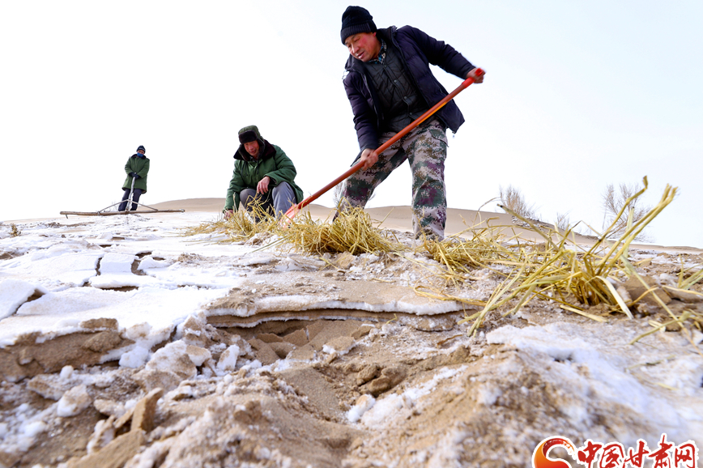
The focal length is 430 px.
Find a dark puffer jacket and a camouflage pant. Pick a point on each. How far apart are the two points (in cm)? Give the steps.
Dark puffer jacket: pixel (416, 70), depth ≈ 226.7 cm
Camouflage pant: pixel (422, 176), depth ≈ 221.1 cm
Offset across the image ≈ 56.6 cm
Depth offset = 226.7 - 221.1 = 5.6 cm
Total distance = √(offset across the image² + depth offset²) = √(56.6² + 5.6²) = 56.9 cm
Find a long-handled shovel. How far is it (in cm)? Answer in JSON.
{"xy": [380, 149], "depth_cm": 233.7}
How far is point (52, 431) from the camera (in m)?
0.854
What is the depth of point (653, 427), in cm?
79.1
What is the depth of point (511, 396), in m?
0.822
